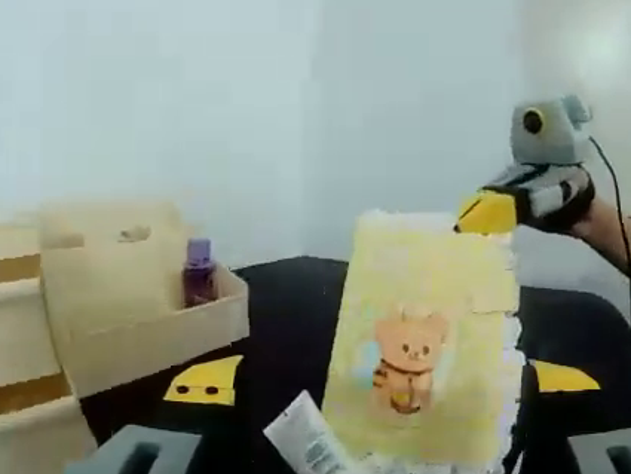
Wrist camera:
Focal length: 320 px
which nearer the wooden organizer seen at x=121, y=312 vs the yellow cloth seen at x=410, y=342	The yellow cloth
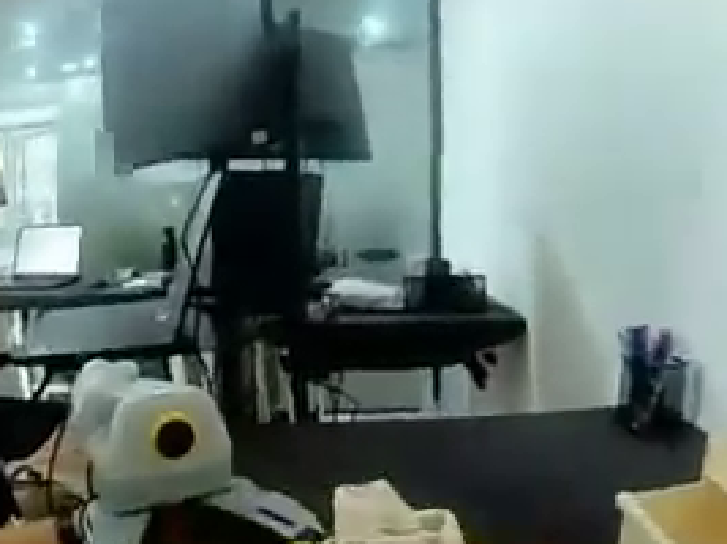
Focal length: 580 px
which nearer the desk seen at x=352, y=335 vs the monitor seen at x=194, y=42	The monitor
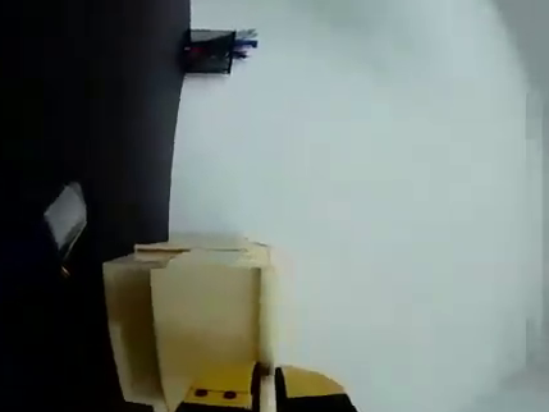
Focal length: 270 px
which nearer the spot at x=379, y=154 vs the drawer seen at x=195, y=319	The drawer seen at x=195, y=319
